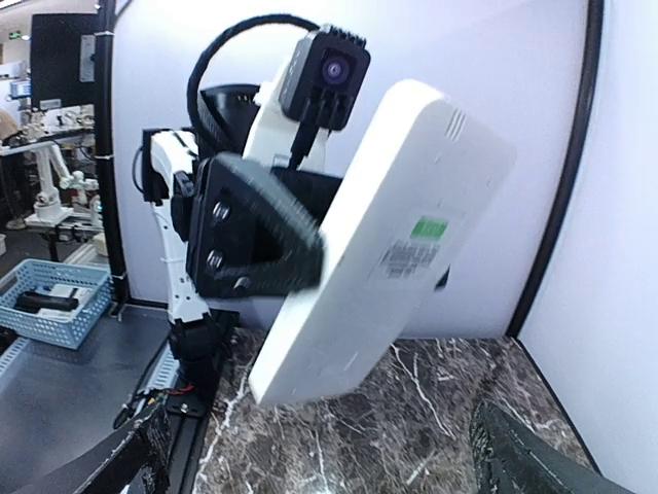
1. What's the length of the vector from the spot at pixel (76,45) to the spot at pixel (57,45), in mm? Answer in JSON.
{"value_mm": 53}
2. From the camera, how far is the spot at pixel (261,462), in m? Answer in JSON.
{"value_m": 0.466}
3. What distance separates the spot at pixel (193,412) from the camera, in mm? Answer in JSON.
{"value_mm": 527}
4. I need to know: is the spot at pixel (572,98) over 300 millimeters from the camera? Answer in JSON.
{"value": true}
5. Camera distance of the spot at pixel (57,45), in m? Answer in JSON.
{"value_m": 0.560}
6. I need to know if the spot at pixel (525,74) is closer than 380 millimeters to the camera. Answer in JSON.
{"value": false}
